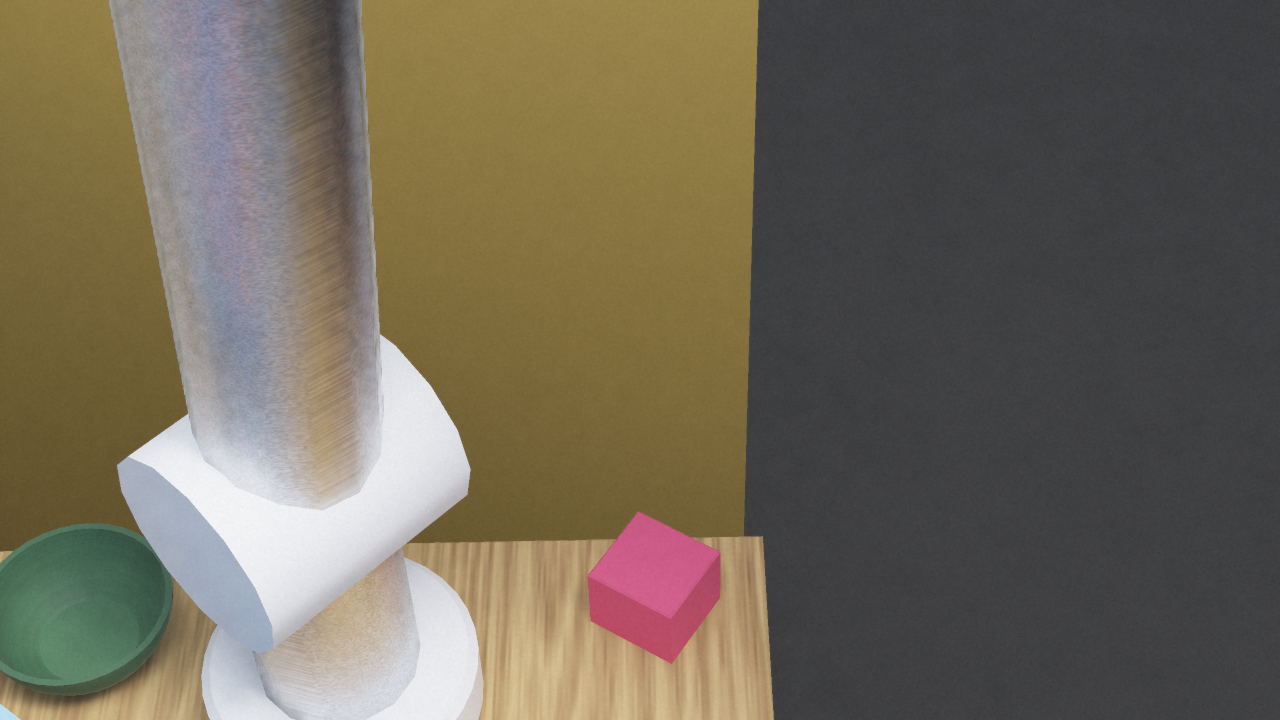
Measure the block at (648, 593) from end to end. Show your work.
Actual span ≈ 5.4 cm
Endpoints: (625, 639), (681, 533)
Span in the image = √((681 − 625)² + (639 − 533)²) = 120 px
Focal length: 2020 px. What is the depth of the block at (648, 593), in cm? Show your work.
Distance = focal length × actual span ÷ span in the image = 2020 × 5.4 ÷ 120 = 90.9 cm
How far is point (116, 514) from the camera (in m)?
1.417
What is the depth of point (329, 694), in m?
0.823
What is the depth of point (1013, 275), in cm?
223.5
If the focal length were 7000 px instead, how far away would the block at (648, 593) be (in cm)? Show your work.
Distance = focal length × actual span ÷ span in the image = 7000 × 5.4 ÷ 120 = 315.0 cm
